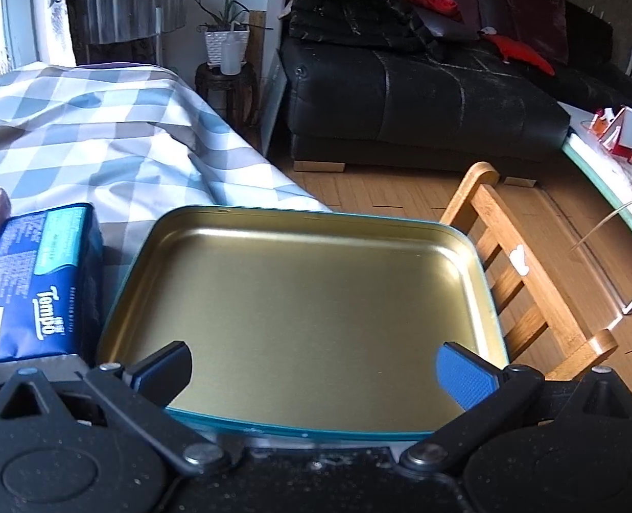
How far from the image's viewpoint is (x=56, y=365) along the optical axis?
0.20m

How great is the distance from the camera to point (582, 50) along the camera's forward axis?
198.2 cm

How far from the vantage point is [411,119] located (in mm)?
1007

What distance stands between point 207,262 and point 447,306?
222mm

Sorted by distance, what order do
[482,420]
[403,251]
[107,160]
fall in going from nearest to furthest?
1. [482,420]
2. [403,251]
3. [107,160]

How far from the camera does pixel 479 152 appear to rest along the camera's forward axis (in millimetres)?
1135

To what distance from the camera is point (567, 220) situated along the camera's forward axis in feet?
3.86

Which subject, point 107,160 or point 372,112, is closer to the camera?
point 107,160

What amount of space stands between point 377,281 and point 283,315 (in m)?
0.09

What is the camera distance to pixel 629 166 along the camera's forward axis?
3.051ft

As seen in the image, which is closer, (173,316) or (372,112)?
(173,316)

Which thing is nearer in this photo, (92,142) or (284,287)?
(284,287)

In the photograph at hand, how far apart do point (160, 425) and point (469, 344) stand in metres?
0.29

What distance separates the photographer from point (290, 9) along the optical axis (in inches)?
38.69

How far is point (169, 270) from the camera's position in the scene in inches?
12.87

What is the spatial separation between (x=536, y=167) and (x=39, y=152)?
57.61 inches

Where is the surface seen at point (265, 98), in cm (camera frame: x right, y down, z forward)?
(-16.4, -51.6, 116.4)

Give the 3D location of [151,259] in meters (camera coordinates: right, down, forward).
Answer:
(-0.148, 0.003, 0.323)

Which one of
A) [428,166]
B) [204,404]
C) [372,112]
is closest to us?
[204,404]

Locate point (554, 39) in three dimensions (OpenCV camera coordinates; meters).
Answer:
(1.571, -1.428, 1.851)

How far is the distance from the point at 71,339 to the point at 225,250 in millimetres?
173

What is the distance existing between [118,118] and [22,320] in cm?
41.4

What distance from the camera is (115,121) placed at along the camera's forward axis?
501mm
